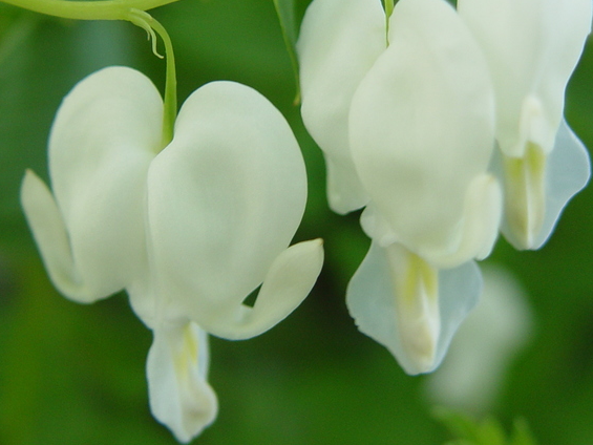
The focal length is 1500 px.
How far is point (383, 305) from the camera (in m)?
0.11
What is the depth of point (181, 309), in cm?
10.8
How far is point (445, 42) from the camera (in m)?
0.10
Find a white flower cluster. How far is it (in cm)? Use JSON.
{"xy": [242, 183], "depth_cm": 10.7}
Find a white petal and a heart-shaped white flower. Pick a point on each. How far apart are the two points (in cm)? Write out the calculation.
White petal: pixel (527, 16), depth ≈ 10.2 cm
Heart-shaped white flower: pixel (175, 221), depth ≈ 10.6 cm
Offset in the image plane ≈ 2.8 cm
Depth offset = 10.6 - 10.2 = 0.4 cm
Distance = √(offset in the image plane² + depth offset²) = √(2.8² + 0.4²) = 2.8 cm
